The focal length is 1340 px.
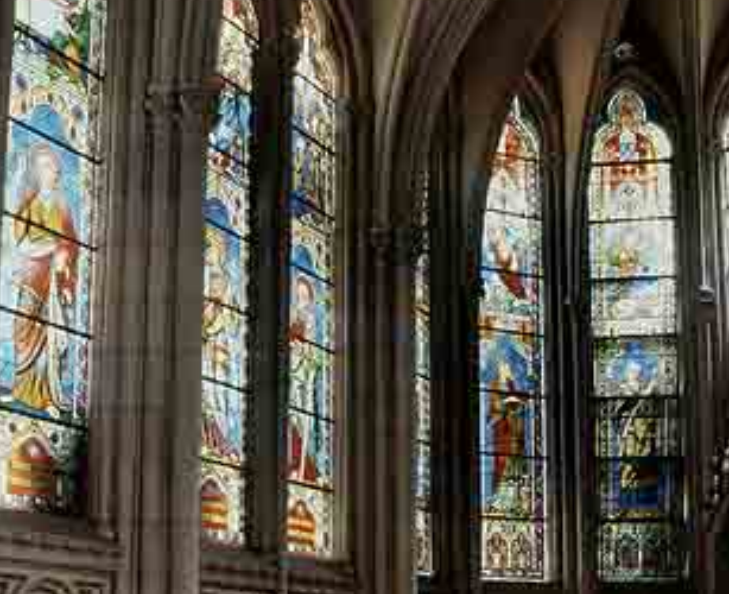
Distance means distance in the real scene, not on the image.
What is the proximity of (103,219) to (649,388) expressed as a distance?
10087 mm

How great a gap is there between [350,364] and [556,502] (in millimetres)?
4852

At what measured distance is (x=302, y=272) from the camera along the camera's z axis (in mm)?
15474

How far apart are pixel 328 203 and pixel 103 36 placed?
4036mm

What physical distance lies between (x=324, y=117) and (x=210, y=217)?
2988 millimetres

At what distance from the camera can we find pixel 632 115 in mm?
21041

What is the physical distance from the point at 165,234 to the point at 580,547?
29.4 feet

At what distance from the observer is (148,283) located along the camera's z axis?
12.3m

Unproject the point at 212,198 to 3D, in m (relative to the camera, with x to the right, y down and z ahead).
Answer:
(-1.58, -1.01, 14.01)

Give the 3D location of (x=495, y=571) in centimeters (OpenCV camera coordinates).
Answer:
(183, 383, 1854)

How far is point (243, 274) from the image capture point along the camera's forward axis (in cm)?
1435

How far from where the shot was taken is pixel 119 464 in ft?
38.6

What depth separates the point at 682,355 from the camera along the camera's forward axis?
1978 cm

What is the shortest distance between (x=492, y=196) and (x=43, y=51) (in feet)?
30.1

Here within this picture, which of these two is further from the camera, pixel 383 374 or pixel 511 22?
pixel 511 22

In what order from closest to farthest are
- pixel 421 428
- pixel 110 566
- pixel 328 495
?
pixel 110 566 → pixel 328 495 → pixel 421 428

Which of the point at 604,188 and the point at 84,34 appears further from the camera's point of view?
the point at 604,188

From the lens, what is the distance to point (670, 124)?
20.9 m

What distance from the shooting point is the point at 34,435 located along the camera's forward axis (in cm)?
1138

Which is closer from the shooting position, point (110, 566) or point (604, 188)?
point (110, 566)

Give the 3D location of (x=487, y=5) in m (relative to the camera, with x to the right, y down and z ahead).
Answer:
(1.53, -3.60, 17.22)

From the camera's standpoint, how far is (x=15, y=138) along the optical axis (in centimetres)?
1176

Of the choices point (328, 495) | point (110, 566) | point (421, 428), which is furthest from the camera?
point (421, 428)
